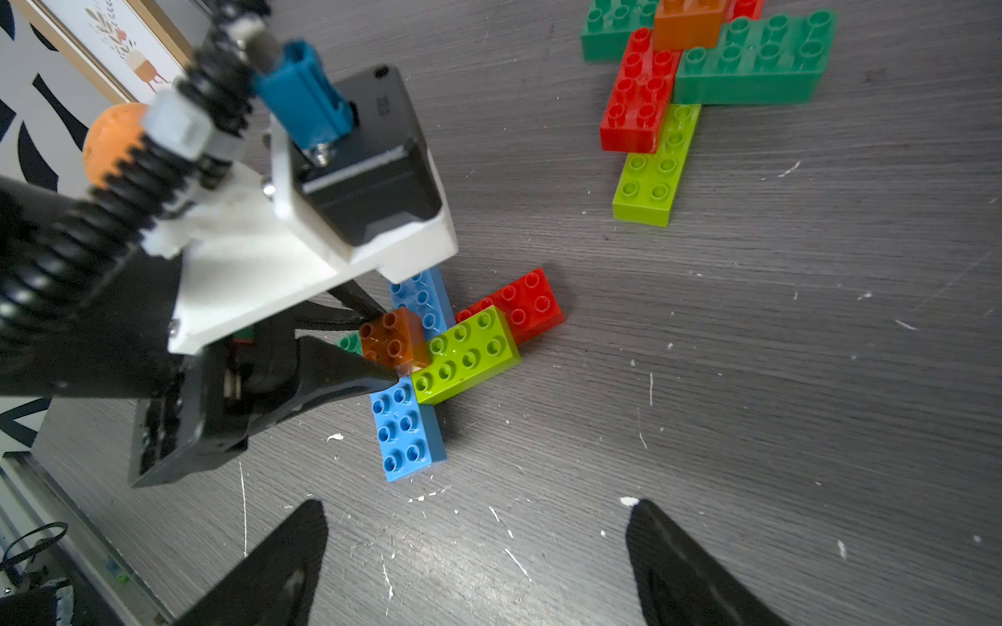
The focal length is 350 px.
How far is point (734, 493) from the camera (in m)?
0.17
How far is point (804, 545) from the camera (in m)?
0.15
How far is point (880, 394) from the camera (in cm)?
15.6
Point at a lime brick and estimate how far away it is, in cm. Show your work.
Position in the image: (652, 172)
Edges: (629, 154), (682, 169)
Apparent size = √((682 - 629)² + (169 - 154)²) = 55 px
Physical size ≈ 3.0 cm
Distance from the camera = focal length · physical size / apparent size = 350 · 3.0 / 55 = 19.1 cm
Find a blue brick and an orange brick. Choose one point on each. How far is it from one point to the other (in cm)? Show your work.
Blue brick: at (408, 435), depth ≈ 20.0 cm
Orange brick: at (394, 346), depth ≈ 19.4 cm
Offset in the image plane ≈ 4.8 cm
Depth offset = 20.0 - 19.4 = 0.6 cm
Straight-line distance = √(offset in the image plane² + depth offset²) = √(4.8² + 0.6²) = 4.8 cm
